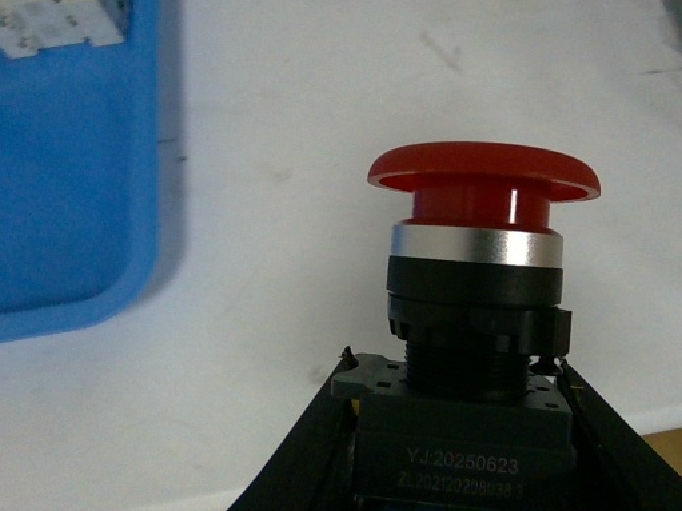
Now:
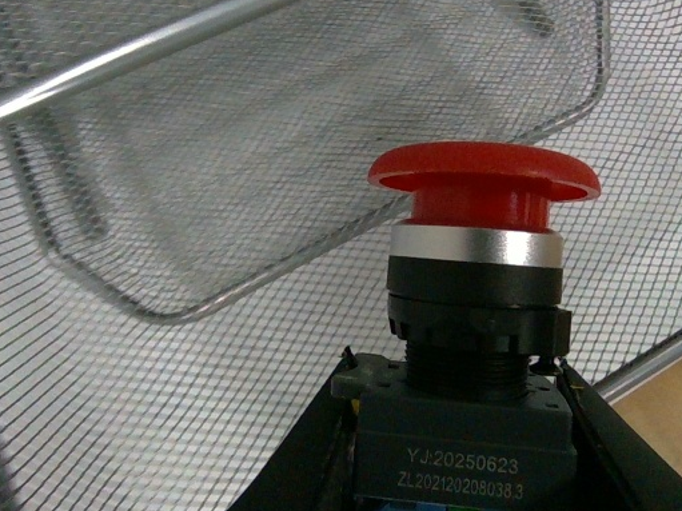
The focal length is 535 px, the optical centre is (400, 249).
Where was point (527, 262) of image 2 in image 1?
moved
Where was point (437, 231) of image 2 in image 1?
moved
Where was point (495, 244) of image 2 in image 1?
moved
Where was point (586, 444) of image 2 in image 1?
on the gripper
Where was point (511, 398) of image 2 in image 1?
on the gripper
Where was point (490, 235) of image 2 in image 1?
moved
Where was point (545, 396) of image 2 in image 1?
on the gripper
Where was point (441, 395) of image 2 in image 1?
on the gripper
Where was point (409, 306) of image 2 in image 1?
on the gripper
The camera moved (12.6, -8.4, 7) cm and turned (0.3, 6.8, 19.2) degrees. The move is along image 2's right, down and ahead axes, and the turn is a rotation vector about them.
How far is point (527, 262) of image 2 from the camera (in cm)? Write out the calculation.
In image 1: it moved, so can't triangulate
Estimated depth ≈ 7.8 cm
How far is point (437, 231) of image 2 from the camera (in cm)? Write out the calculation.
In image 1: it moved, so can't triangulate
Estimated depth ≈ 7.9 cm
